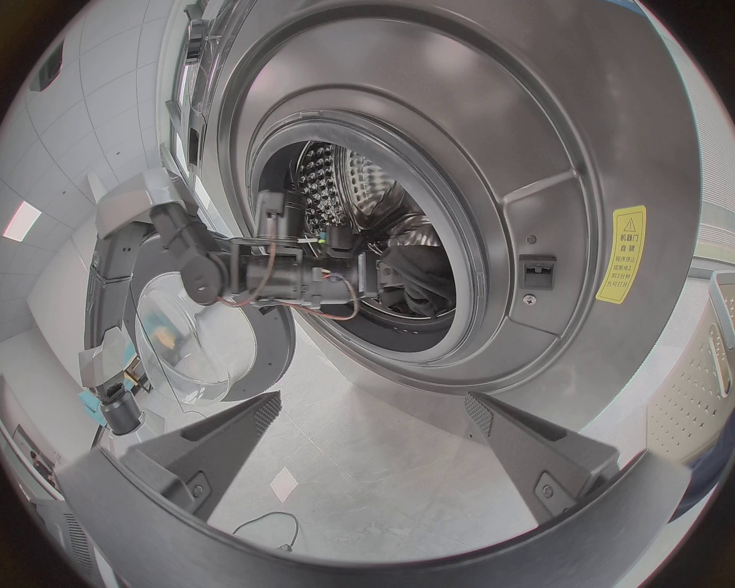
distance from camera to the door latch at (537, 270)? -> 9.6 cm
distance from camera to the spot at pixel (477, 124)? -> 6.8 cm
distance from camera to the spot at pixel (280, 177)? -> 21.8 cm
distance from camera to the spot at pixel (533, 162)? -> 6.3 cm
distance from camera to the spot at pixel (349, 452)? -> 45.9 cm
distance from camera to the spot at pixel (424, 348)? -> 23.7 cm
